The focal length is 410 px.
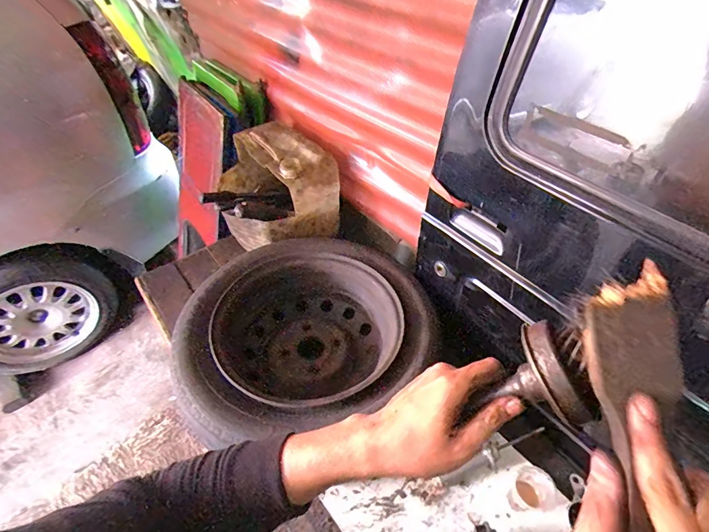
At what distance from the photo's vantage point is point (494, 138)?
0.636 metres

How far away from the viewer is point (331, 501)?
29.44 inches

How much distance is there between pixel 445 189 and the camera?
2.482 feet

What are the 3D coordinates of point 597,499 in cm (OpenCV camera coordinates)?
(13.9, 13.4, 23.5)

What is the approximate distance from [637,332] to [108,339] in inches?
79.39

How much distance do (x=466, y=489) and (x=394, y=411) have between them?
0.556 metres

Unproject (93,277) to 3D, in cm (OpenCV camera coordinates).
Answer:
(-103.5, 4.4, 162.5)

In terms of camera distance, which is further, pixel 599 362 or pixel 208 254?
pixel 208 254

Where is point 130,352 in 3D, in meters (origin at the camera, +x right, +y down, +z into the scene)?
(-0.967, 0.375, 1.771)

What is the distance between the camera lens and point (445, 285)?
0.872 metres

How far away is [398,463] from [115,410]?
1629 millimetres

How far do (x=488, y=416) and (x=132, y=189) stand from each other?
1748mm

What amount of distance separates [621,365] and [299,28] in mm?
982

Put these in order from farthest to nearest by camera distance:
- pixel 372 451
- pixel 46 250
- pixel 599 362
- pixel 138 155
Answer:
1. pixel 138 155
2. pixel 46 250
3. pixel 372 451
4. pixel 599 362

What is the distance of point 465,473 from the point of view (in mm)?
791

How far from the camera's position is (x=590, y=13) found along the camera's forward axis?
49.6cm

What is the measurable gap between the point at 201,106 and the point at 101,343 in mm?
1137

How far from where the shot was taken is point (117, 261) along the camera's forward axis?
1.704 meters

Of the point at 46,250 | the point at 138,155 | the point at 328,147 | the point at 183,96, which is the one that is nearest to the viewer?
the point at 328,147

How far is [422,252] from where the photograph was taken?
0.884 meters

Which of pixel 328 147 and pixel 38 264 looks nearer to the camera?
pixel 328 147

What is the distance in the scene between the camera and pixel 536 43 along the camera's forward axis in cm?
53.1
